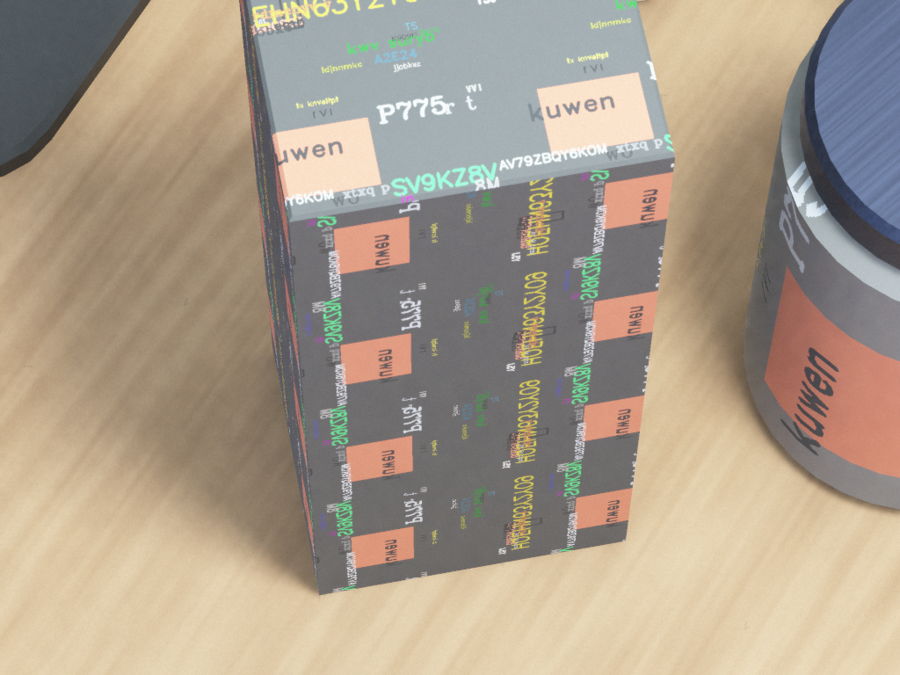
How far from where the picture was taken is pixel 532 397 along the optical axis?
79.5 cm

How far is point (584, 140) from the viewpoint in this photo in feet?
2.308

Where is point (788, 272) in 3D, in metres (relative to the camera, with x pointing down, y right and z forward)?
(-0.015, 0.076, 0.821)

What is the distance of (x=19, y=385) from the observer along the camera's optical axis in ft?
2.961

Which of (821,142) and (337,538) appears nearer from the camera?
(821,142)

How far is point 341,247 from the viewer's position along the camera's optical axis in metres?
0.711

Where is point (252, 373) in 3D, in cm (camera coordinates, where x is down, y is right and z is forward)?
(0.9, -4.9, 90.4)

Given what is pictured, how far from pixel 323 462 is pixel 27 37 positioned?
183 mm

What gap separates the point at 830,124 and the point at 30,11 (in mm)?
247

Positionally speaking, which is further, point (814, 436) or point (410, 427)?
point (814, 436)

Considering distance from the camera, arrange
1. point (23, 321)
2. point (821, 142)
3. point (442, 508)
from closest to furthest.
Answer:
1. point (821, 142)
2. point (442, 508)
3. point (23, 321)

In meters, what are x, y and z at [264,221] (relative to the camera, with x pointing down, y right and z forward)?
(-0.026, -0.041, 0.816)

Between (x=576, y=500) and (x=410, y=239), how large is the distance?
157 millimetres

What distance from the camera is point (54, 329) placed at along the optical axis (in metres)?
0.909

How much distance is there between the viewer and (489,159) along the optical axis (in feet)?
2.302

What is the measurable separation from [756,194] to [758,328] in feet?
0.218

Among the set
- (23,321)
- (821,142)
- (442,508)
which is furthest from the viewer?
(23,321)

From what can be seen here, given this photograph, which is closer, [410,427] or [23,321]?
[410,427]

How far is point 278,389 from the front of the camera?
2.960 ft

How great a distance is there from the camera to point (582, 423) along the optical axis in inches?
32.02

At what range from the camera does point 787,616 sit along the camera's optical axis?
2.879ft

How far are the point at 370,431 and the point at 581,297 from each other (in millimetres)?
68

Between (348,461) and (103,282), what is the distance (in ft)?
0.430
